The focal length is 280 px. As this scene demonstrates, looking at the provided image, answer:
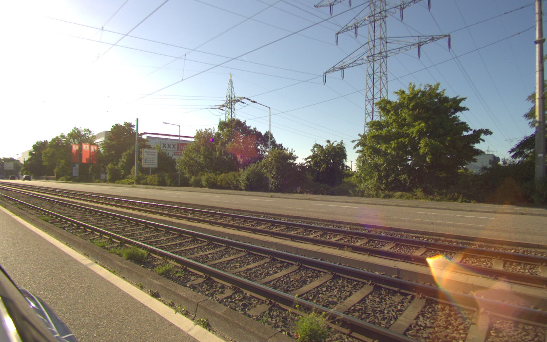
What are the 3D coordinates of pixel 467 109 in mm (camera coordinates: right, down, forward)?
(12691, -3788, 18211)

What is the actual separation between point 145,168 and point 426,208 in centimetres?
4220

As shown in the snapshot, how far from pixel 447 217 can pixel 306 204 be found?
25.9 ft

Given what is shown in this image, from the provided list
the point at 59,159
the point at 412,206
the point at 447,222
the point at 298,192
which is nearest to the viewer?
the point at 447,222

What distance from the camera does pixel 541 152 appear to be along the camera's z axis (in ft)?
51.6

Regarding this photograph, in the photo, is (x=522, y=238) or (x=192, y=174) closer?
(x=522, y=238)

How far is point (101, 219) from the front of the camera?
10901mm

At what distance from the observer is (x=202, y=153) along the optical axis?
1714 inches

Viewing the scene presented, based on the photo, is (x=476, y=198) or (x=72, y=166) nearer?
(x=476, y=198)

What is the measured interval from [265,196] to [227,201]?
252 inches

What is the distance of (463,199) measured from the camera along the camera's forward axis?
17.6m

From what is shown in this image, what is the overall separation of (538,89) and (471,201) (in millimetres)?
6992

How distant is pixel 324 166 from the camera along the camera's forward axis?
3396cm

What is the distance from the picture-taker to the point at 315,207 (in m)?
15.6

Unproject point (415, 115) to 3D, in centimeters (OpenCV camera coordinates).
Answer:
(922, -337, 1797)

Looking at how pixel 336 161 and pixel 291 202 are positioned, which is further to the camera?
pixel 336 161

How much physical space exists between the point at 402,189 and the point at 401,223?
1249cm

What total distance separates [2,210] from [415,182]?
23.2 metres

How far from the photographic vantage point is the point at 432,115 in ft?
59.9

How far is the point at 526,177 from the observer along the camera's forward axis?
16843 mm

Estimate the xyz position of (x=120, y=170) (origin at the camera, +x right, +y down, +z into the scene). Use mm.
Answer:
(-31617, 191, 60367)

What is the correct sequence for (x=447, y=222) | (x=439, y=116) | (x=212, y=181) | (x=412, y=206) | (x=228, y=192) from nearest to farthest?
(x=447, y=222)
(x=412, y=206)
(x=439, y=116)
(x=228, y=192)
(x=212, y=181)

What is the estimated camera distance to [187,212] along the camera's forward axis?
12828 millimetres
